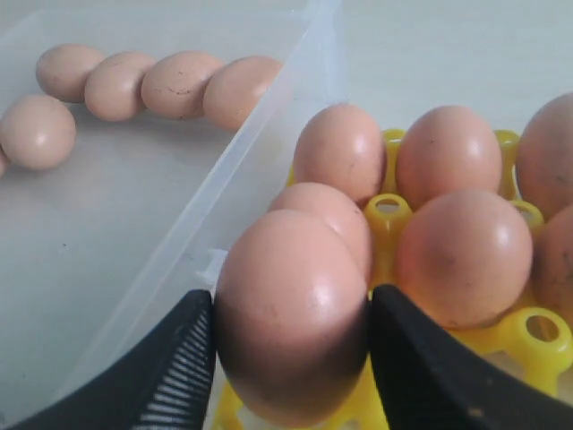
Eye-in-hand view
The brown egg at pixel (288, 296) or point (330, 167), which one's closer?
The brown egg at pixel (288, 296).
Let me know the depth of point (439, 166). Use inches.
6.6in.
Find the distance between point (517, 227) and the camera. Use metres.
0.135m.
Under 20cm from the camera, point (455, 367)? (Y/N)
Y.
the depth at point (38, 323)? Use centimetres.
22.4cm.
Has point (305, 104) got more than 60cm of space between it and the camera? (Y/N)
N.
